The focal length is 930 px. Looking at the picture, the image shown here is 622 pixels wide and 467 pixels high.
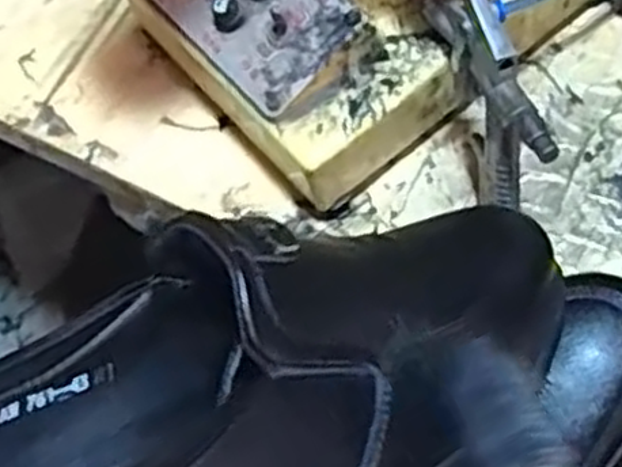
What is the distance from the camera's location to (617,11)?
51.3 cm

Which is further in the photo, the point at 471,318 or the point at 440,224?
the point at 440,224

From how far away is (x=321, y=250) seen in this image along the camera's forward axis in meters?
0.34

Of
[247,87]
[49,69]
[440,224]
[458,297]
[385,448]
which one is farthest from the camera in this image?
[49,69]

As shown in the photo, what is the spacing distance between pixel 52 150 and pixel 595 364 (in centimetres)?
32.3

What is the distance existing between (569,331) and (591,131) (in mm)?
143

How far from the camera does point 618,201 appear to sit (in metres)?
0.46

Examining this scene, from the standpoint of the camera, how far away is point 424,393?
31.7 cm

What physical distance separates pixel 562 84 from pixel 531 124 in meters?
0.12

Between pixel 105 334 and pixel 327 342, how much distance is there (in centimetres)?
7.7

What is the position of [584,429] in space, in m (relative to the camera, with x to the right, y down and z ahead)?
(0.114, 0.082, 0.376)

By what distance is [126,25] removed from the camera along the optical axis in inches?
22.25

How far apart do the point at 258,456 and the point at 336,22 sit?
0.23 meters

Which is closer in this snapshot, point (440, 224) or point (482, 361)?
point (482, 361)

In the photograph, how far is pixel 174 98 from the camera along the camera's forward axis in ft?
1.77

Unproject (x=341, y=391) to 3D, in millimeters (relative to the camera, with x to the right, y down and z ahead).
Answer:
(10, 50, 299)

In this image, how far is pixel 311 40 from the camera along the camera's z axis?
44.4cm

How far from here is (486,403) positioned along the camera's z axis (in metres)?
0.31

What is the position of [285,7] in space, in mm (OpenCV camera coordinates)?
(-11, -108, 454)

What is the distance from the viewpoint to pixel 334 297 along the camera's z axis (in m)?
0.32

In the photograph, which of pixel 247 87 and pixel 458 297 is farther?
pixel 247 87

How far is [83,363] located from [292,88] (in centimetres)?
17.5

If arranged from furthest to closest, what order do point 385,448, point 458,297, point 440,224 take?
point 440,224 → point 458,297 → point 385,448
